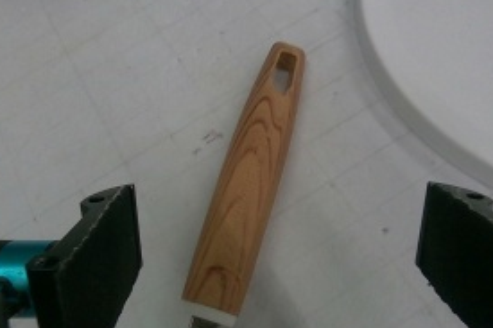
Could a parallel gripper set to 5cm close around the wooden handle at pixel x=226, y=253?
yes
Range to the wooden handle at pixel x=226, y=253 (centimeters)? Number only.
13.7
